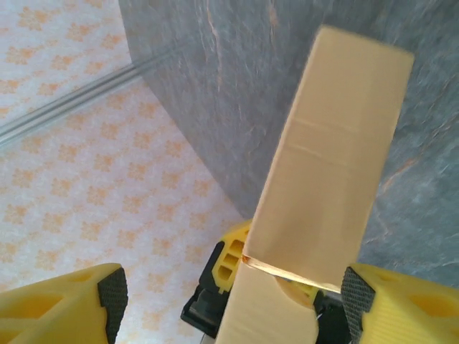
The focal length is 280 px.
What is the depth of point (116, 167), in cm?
78.4
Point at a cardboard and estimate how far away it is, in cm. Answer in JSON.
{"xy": [316, 203], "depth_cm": 11.2}
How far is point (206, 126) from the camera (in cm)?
56.4
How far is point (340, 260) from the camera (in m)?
0.11
